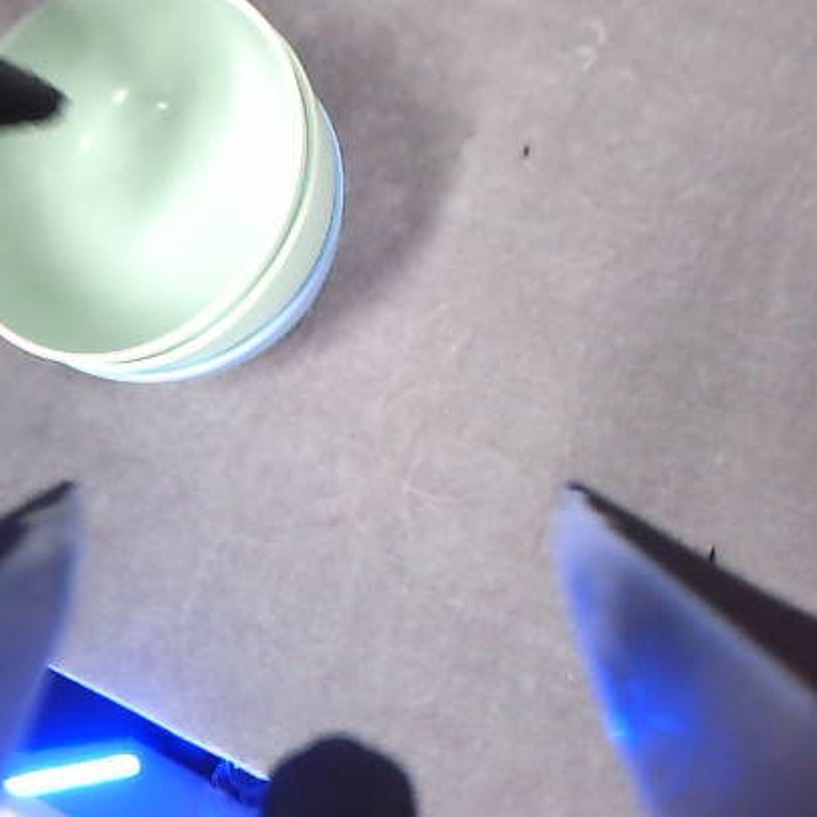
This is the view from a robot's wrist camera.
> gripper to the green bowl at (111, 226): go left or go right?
Should be left.
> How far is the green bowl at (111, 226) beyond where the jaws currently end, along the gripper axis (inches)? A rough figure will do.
Estimated 9 in.
